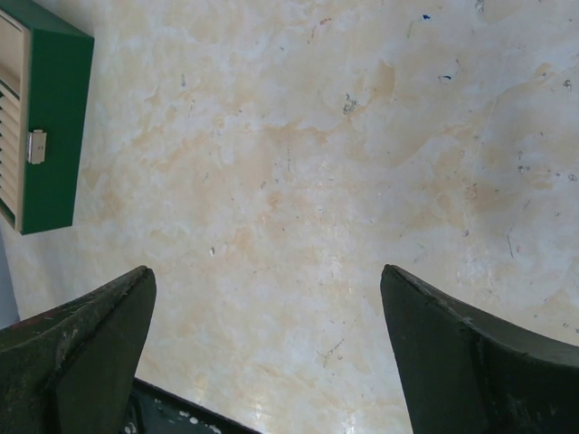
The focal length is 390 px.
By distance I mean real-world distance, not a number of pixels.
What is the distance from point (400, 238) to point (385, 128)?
0.218ft

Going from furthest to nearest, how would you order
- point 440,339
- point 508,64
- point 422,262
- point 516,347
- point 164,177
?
1. point 164,177
2. point 422,262
3. point 508,64
4. point 440,339
5. point 516,347

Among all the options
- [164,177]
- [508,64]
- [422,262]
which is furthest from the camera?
[164,177]

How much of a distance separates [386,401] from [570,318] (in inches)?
4.97

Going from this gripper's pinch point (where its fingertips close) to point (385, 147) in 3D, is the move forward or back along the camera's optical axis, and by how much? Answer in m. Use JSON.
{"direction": "forward", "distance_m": 0.087}

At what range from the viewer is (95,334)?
9.7 cm

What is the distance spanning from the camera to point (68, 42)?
1.211 ft

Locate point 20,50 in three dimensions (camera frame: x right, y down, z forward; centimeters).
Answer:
(-26.9, -16.7, 38.0)

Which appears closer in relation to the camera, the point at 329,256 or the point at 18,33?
the point at 329,256

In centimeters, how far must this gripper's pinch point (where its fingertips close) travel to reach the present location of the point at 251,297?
18.2

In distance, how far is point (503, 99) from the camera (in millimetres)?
196

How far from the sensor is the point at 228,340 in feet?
1.146

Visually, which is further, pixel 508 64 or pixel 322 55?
pixel 322 55

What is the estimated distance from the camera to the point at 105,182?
1.384 feet

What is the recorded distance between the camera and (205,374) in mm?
379

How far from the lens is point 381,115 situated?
0.234m

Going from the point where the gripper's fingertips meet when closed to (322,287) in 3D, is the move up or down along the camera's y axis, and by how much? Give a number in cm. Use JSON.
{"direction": "down", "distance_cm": 2.9}

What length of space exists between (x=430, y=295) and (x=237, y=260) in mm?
231

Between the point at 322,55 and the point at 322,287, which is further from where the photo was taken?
the point at 322,287

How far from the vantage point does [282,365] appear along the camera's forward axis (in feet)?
1.037

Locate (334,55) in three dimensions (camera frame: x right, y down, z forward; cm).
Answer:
(2.8, -10.0, 24.4)

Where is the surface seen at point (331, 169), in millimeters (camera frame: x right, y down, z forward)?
(27, -31, 259)

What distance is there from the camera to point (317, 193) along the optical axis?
26.8 cm

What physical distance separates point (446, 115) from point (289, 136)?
104 millimetres

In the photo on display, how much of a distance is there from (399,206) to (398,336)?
0.398ft

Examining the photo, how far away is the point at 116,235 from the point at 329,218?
0.900ft

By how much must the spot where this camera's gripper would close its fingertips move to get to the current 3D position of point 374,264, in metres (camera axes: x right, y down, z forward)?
(0.063, 0.009, 0.105)
